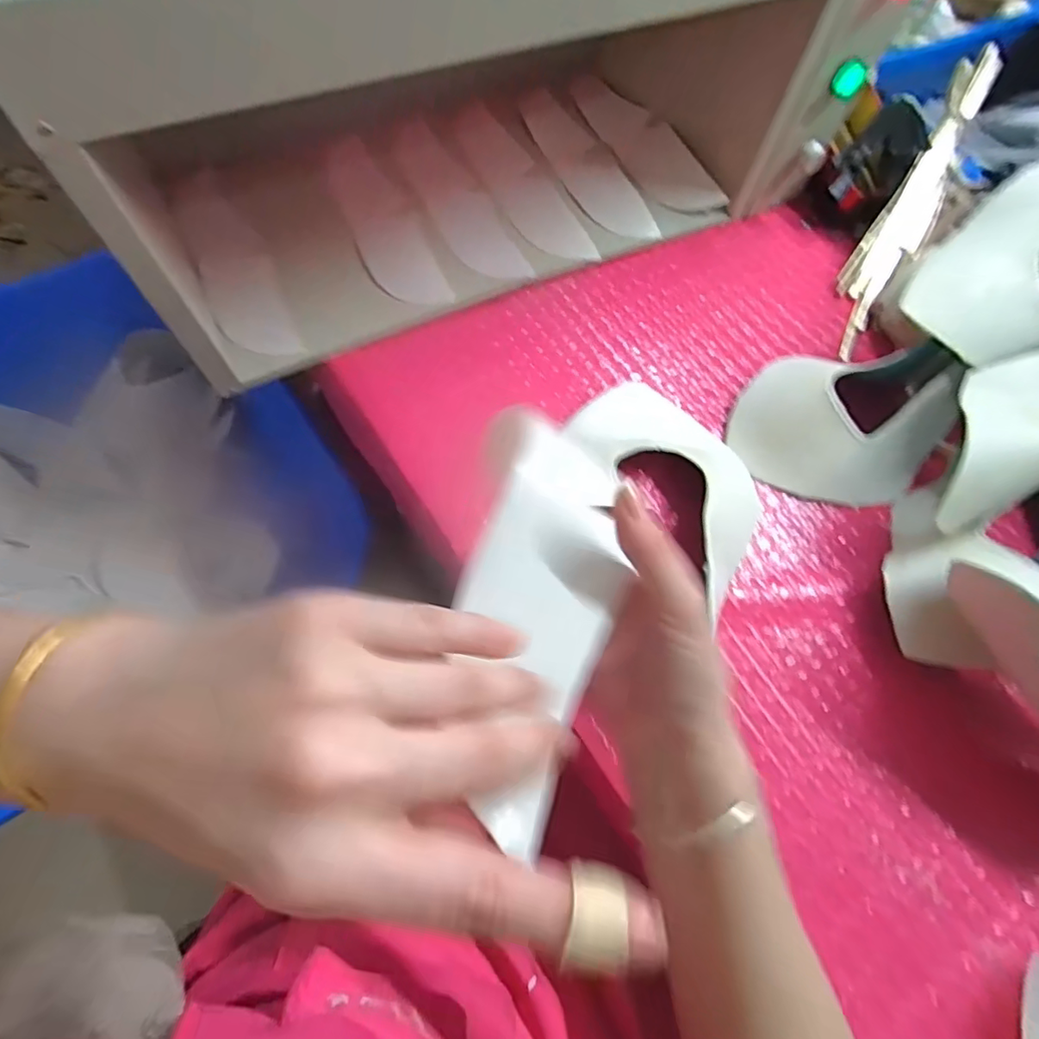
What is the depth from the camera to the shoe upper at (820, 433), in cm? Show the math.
Edges: (726, 427), (959, 416)
True span parallel to the image plane ~ 20.4 cm
Apparent span = sqrt((959 - 726)**2 + (427 - 416)**2) = 233 px
Focal length ~ 550 px
Depth = focal length * true span / apparent span = 550 * 20.4 / 233 = 48.2 cm
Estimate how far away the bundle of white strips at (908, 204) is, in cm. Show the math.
Edges: (999, 61), (838, 347)
True span parallel to the image plane ~ 34.8 cm
Apparent span = sqrt((999 - 838)**2 + (347 - 61)**2) = 328 px
Depth = focal length * true span / apparent span = 550 * 34.8 / 328 = 58.4 cm
